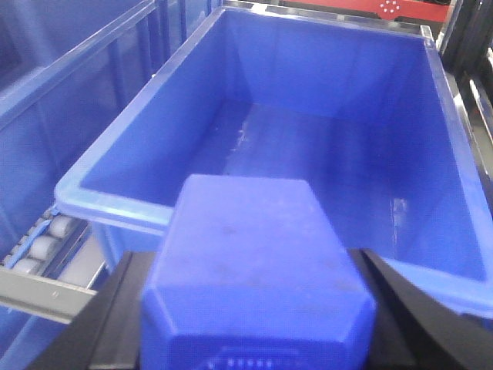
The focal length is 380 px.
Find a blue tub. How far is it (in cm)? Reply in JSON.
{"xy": [343, 107], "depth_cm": 69.7}
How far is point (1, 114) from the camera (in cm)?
40.1
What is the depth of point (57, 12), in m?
0.543
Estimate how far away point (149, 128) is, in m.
0.434
